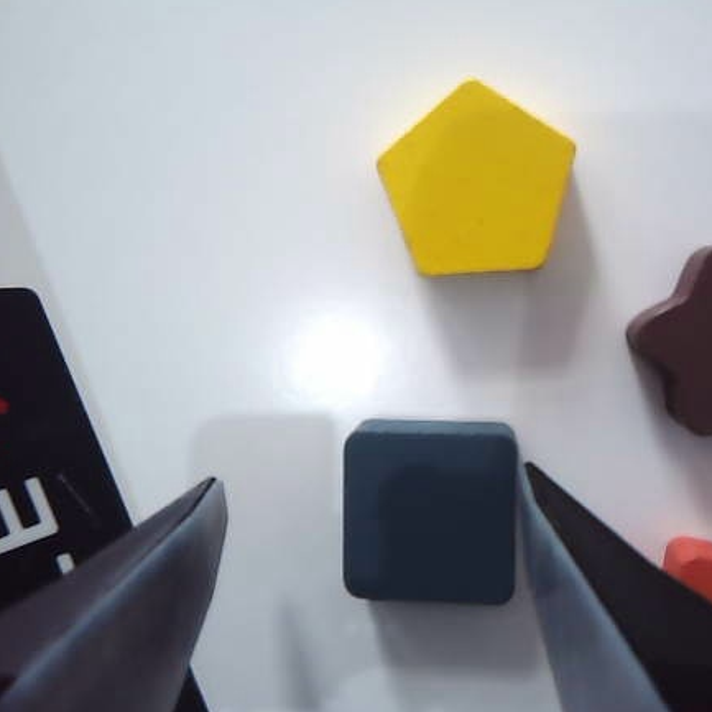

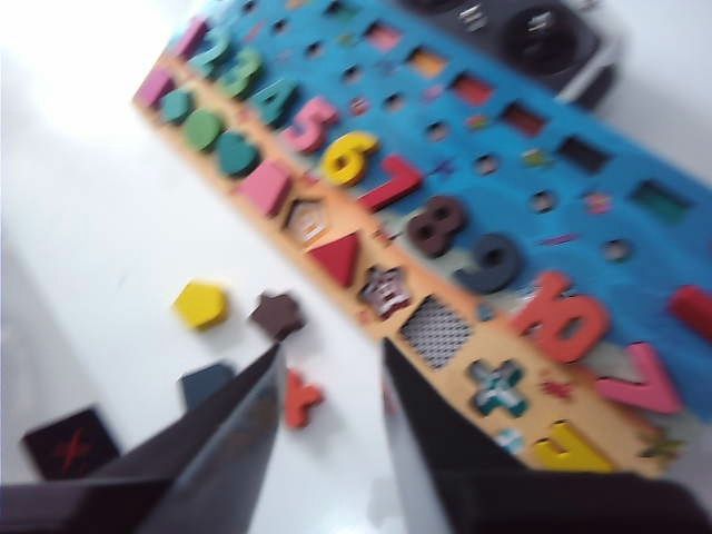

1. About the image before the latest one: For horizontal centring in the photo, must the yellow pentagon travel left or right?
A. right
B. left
B. left
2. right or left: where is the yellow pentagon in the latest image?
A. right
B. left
B. left
